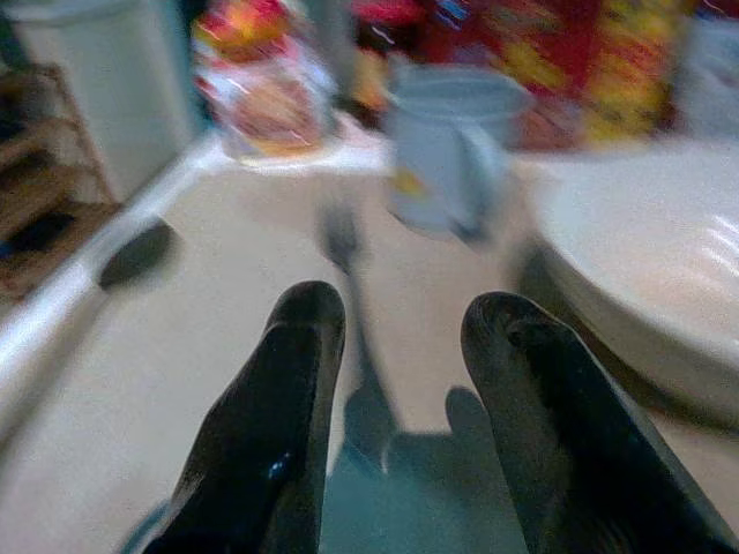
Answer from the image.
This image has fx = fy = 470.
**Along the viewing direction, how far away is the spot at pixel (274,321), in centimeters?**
approx. 8.4 centimeters

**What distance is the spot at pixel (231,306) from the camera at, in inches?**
approx. 9.5 inches

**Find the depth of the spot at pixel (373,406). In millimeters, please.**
approx. 186 millimeters

